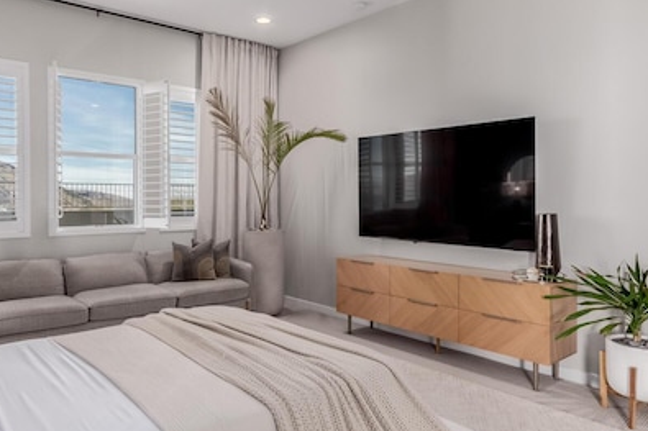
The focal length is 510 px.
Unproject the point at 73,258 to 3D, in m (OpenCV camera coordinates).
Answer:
(-2.12, 0.36, 4.17)

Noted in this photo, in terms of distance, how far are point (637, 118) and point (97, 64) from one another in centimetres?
414

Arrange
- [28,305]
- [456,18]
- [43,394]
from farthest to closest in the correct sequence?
[456,18]
[28,305]
[43,394]

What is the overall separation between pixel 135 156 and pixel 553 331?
3.71 metres

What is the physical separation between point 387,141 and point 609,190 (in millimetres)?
1689

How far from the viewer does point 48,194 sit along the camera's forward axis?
4.16m

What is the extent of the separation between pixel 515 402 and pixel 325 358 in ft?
5.44

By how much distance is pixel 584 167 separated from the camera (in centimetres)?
346

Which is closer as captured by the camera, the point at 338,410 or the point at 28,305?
the point at 338,410

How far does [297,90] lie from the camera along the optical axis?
5.46 meters

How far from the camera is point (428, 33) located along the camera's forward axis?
14.0 feet

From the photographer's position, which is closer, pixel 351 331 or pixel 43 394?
pixel 43 394

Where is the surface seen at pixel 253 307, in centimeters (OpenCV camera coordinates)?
(-69, 88, 492)

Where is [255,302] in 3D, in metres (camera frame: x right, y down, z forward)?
(-0.68, 0.83, 4.93)

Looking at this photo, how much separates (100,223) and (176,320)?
2.42 metres

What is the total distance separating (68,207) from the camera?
4316 millimetres

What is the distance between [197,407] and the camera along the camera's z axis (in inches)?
61.8

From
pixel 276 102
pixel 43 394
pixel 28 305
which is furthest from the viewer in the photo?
pixel 276 102

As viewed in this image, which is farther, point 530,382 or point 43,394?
point 530,382

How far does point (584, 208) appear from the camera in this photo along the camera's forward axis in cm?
348

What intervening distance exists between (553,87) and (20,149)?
4055 mm

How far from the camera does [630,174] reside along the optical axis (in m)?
3.28

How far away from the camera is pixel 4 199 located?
13.0 feet
